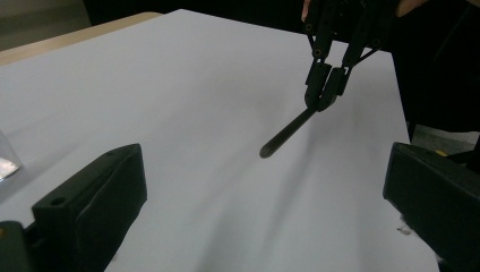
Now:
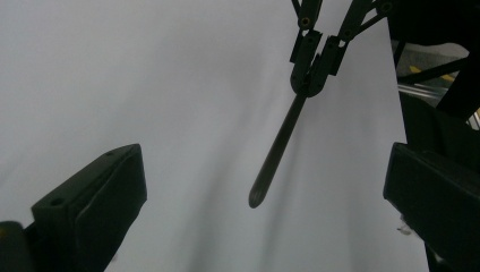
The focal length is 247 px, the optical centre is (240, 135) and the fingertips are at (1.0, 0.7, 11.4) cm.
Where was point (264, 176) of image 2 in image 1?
[276, 141]
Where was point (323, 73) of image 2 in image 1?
[330, 91]
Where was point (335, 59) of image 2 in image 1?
[340, 82]
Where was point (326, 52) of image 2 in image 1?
[333, 75]
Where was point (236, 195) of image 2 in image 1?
[245, 198]
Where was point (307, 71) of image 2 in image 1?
[318, 90]
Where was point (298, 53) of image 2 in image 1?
[311, 77]
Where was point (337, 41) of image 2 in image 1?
[342, 68]
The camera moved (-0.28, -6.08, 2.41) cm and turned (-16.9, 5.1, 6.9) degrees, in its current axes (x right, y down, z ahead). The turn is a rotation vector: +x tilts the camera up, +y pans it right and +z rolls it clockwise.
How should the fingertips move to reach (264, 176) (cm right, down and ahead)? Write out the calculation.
Match in image 1: (276, 141)
Lens distortion: small
Corrected for the turn = (276, 141) rotated by (16.9, -5.1, -6.9) degrees = (251, 64)
Shift in y = 64 − 176 = -112 px
Pixels from centre = 64 − 135 = -71 px
Depth = (focal length × move down − pixels from centre × move ahead) ÷ shift = (247 × (-6.08) − (-71) × 2.41) ÷ (-112) = (-1501.76 − (-171.11)) ÷ (-112) = -1330.65 ÷ (-112) = 11.9 cm
Right of the camera = (x − centre x) × depth ÷ focal length = (264 − 240) × 11.9 ÷ 247 = 1.2 cm
Down from the camera = (y − centre y) × depth ÷ focal length = (176 − 135) × 11.9 ÷ 247 = 2.0 cm
From the fingertips = (right, down, depth) − fingertips = (1.2, 2.0, 11.9) − (1.0, 0.7, 11.4) = (0.2, 1.3, 0.5) cm
Would closing now pinch that exact spot? maybe
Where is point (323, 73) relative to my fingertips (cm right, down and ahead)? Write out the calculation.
Match in image 1: (330, 91)
Lens distortion: small
Corrected for the turn = (330, 91) rotated by (16.9, -5.1, -6.9) degrees = (303, 1)
Shift in y = 1 − 73 = -72 px
Pixels from centre = 1 − 135 = -134 px
Depth = (focal length × move down − pixels from centre × move ahead) ÷ shift = (247 × (-6.08) − (-134) × 2.41) ÷ (-72) = (-1501.76 − (-322.94)) ÷ (-72) = -1178.82 ÷ (-72) = 16.4 cm
Right of the camera = (x − centre x) × depth ÷ focal length = (323 − 240) × 16.4 ÷ 247 = 5.5 cm
Down from the camera = (y − centre y) × depth ÷ focal length = (73 − 135) × 16.4 ÷ 247 = -4.1 cm
From the fingertips = (right, down, depth) − fingertips = (5.5, -4.1, 16.4) − (1.0, 0.7, 11.4) = (4.5, -4.8, 5.0) cm
Would closing now pinch that exact spot? no
